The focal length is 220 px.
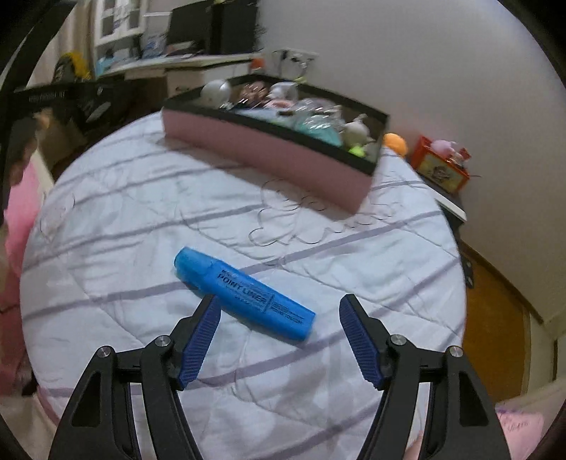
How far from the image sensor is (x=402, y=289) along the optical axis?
0.157 meters

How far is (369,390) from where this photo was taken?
0.351ft

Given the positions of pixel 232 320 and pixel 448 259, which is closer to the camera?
pixel 232 320

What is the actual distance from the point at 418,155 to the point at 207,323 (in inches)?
48.29

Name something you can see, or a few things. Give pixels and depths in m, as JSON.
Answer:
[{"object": "blue highlighter", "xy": [244, 297], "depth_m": 0.128}]

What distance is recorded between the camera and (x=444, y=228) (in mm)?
217

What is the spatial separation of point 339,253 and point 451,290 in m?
0.129

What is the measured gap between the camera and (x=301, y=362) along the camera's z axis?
0.385ft

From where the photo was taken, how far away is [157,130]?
0.261m

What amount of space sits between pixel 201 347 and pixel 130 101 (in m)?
2.047

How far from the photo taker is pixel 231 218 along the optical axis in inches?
7.04

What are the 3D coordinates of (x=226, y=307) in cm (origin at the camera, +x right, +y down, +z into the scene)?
(-3.3, 4.1, 13.2)

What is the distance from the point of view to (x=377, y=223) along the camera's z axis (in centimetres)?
19.9

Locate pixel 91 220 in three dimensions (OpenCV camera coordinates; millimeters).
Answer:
(-181, -21, 152)

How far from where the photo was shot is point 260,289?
0.433ft

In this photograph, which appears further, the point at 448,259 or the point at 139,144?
the point at 139,144

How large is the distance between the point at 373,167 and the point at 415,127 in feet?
3.961

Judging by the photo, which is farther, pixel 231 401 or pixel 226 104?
pixel 226 104
